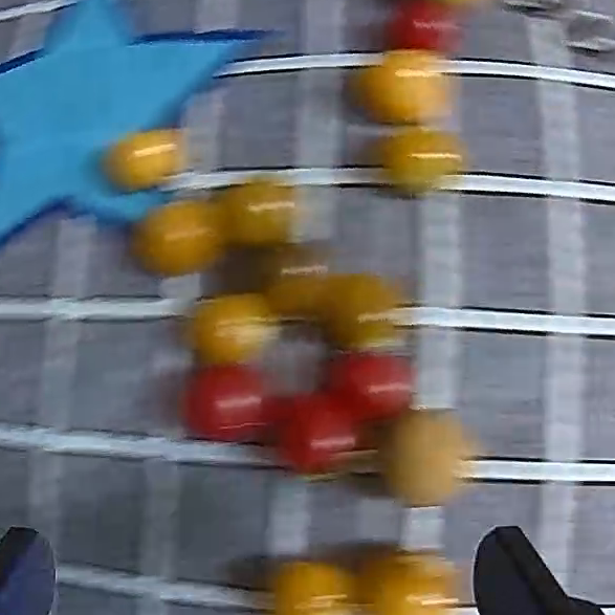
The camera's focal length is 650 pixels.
### What's the depth to the red tomato at [222, 397]?
(A) 80 mm (B) 175 mm
(B)

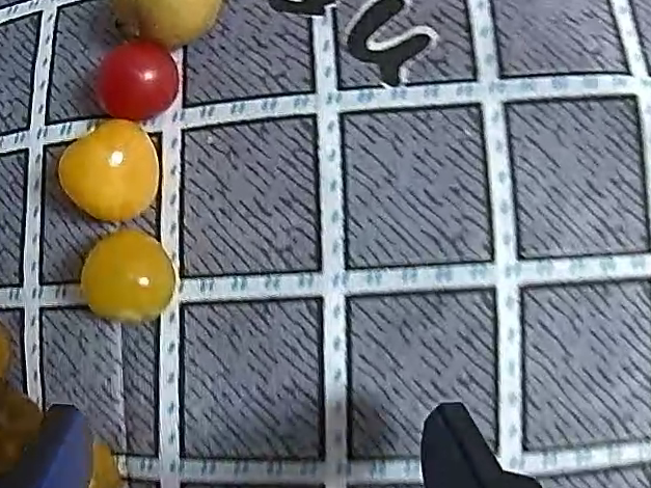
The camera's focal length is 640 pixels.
### What's the depth to the red tomato at [140, 73]?
(A) 294 mm (B) 70 mm (C) 144 mm
(C)

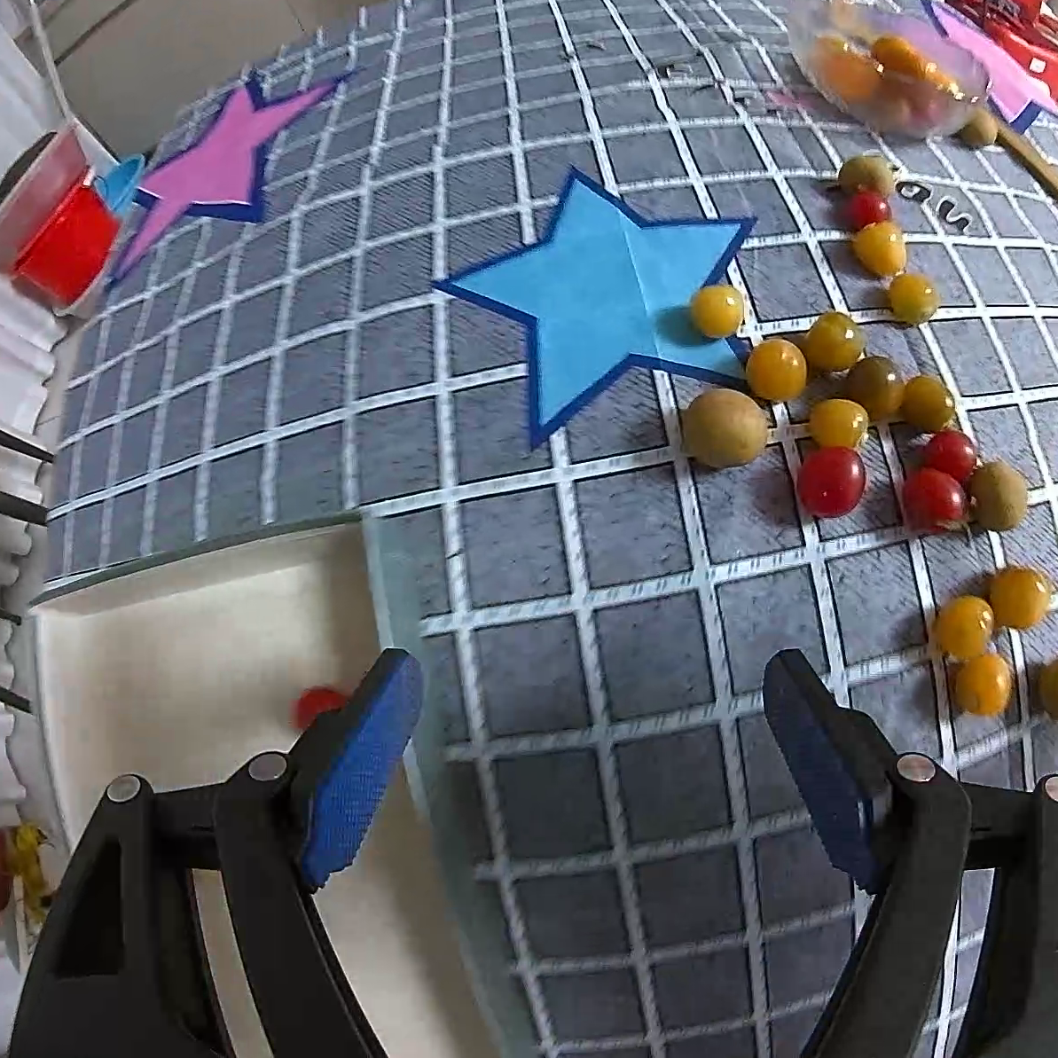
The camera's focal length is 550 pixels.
### What's the depth to the grey checked cloth?
(A) 302 mm (B) 144 mm
(B)

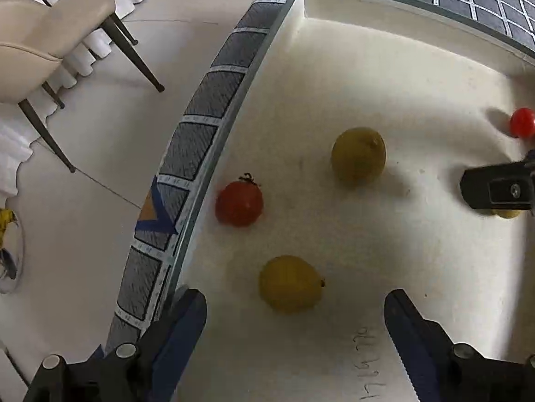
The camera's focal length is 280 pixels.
### What's the depth to the yellow-green fruit at [290, 286]?
(A) 204 mm (B) 113 mm (C) 366 mm
(B)

